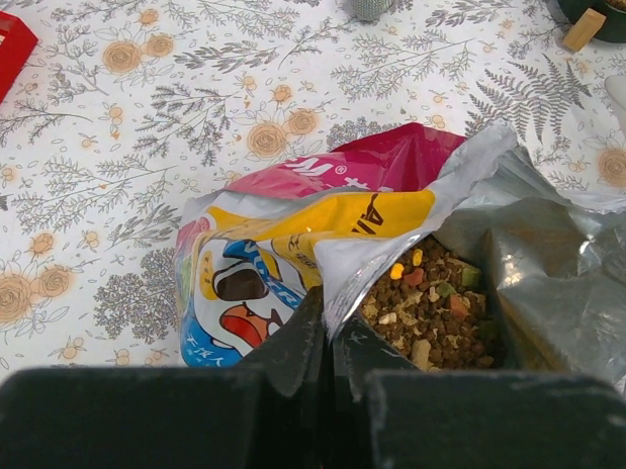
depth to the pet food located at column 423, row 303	298 mm
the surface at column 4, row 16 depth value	448 mm
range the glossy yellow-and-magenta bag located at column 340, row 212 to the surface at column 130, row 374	124 mm
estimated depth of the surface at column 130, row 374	34 mm
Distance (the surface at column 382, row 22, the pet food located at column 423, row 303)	340 mm
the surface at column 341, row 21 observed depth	484 mm
